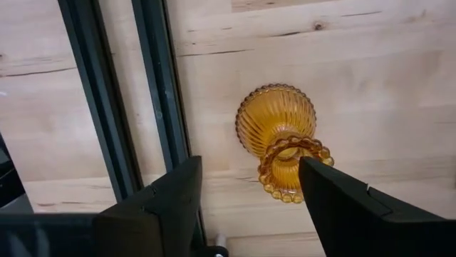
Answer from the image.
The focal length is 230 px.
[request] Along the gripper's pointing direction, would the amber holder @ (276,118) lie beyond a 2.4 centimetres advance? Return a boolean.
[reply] true
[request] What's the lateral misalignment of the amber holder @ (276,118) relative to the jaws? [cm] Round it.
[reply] 2 centimetres to the right
